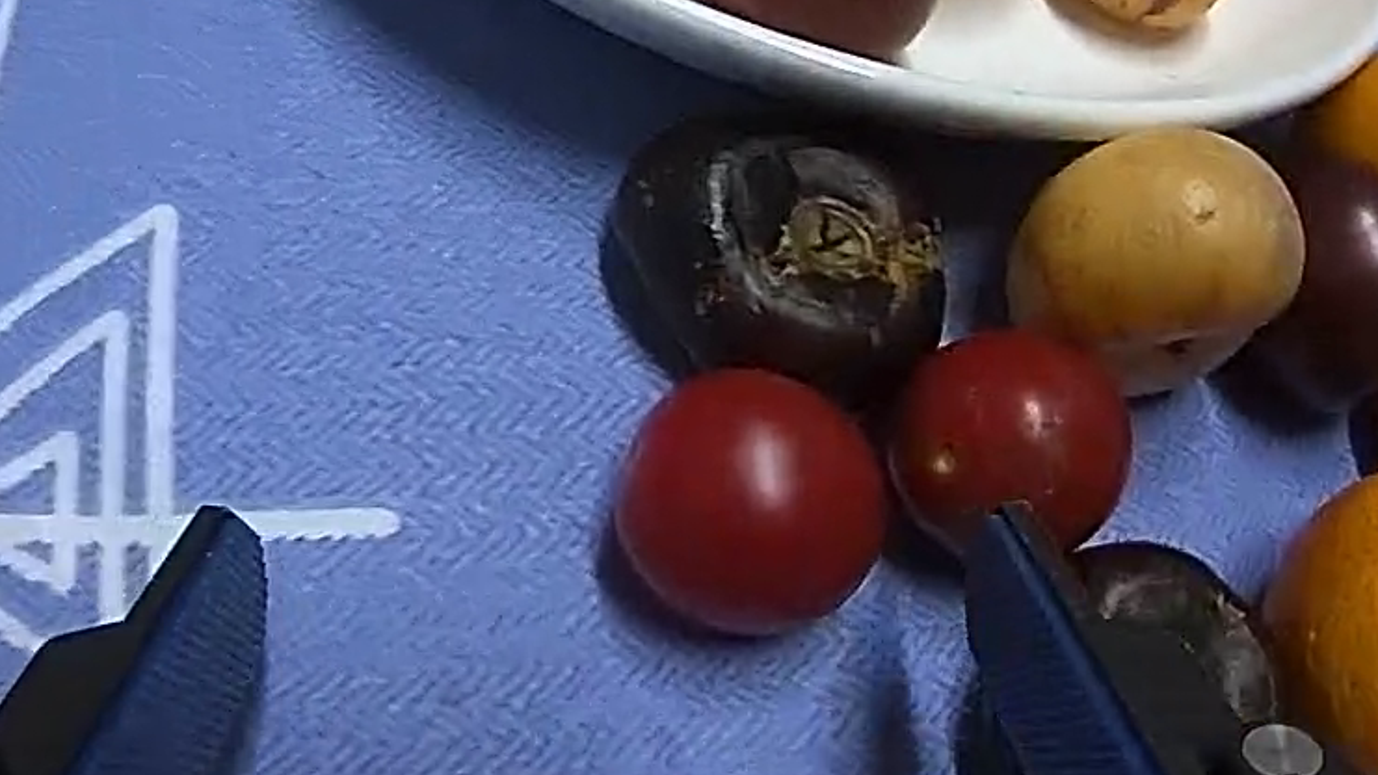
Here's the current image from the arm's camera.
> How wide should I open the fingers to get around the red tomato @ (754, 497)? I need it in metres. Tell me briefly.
Maybe 0.031 m.
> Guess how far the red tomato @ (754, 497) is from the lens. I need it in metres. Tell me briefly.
Its depth is about 0.122 m.
